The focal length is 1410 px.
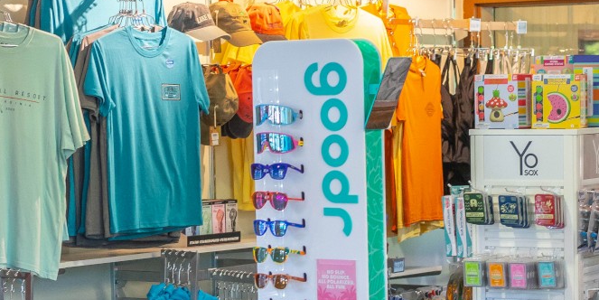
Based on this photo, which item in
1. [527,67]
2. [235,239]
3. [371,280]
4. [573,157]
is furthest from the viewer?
[527,67]

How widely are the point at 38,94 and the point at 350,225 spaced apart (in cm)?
154

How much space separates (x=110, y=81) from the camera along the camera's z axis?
5785mm

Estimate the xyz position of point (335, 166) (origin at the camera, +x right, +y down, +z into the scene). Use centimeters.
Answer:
(12, 5, 458)

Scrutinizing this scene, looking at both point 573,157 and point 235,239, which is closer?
point 573,157

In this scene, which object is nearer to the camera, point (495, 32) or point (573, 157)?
point (573, 157)

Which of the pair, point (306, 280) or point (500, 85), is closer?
point (306, 280)

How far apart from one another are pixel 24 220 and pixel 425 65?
108 inches

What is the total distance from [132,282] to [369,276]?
211 cm

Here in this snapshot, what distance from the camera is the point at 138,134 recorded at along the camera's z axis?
234 inches

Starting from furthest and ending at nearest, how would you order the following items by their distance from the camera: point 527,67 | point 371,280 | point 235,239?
1. point 527,67
2. point 235,239
3. point 371,280

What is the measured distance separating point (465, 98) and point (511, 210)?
218 cm

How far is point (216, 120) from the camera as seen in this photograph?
20.6 feet

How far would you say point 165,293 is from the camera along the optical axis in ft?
20.0

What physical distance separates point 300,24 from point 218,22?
510mm

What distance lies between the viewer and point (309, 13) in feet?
22.9

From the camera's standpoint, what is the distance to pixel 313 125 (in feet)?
15.2

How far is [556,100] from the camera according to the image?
5543 mm

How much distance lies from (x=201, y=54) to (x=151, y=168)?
36.7 inches

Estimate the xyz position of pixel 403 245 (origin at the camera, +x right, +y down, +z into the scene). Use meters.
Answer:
(0.59, 0.54, 7.92)

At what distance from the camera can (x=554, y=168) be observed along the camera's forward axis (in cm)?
550

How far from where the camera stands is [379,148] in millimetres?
4608

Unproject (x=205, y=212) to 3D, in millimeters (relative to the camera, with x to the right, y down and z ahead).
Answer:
(-424, 284, 6367)
